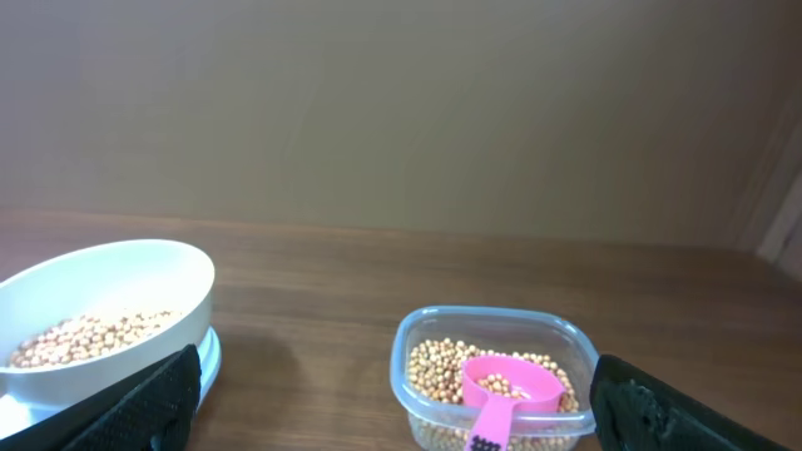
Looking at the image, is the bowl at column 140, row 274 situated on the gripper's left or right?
left
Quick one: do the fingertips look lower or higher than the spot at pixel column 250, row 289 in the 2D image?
lower
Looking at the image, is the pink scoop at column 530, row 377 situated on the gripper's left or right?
right
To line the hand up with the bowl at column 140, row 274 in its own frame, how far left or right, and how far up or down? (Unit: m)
left 0.250 m, down 0.135 m
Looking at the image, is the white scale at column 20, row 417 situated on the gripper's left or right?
left
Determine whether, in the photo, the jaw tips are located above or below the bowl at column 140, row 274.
below
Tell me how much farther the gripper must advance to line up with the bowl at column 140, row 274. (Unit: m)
around 0.262 m
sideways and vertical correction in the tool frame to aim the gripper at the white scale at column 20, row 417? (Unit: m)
left 0.285 m, down 0.188 m
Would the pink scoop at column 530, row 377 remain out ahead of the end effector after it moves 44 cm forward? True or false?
false
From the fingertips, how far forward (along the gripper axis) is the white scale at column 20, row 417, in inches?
around 5.6 in
